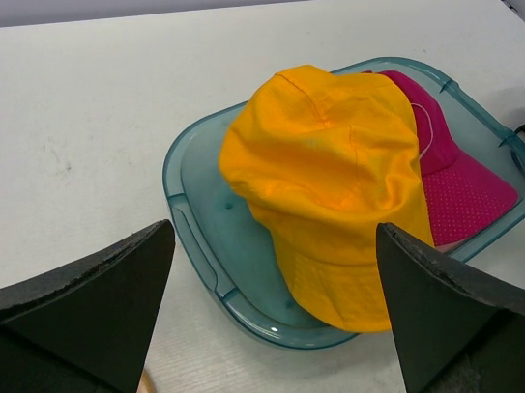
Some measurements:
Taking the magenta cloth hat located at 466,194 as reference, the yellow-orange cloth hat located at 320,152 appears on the left side in the photo.
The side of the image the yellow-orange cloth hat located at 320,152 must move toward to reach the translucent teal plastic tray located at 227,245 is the left.
